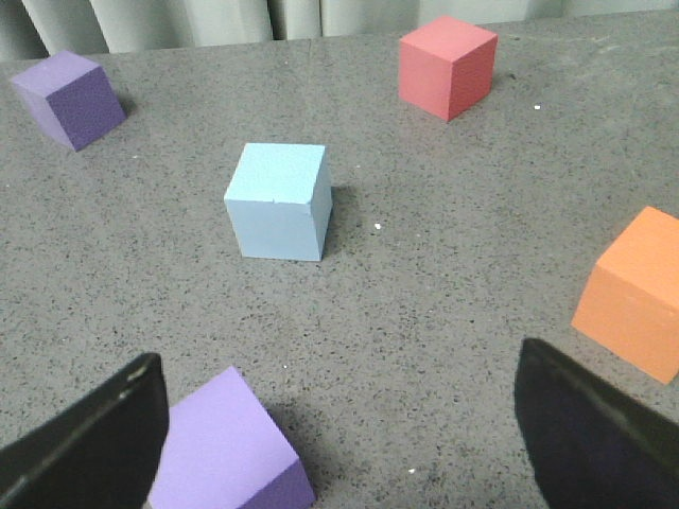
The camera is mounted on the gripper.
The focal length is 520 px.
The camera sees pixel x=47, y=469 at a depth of 7.2 cm.
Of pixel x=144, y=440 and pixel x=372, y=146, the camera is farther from pixel x=372, y=146.
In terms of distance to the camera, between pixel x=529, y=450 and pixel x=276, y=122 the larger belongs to pixel x=276, y=122.
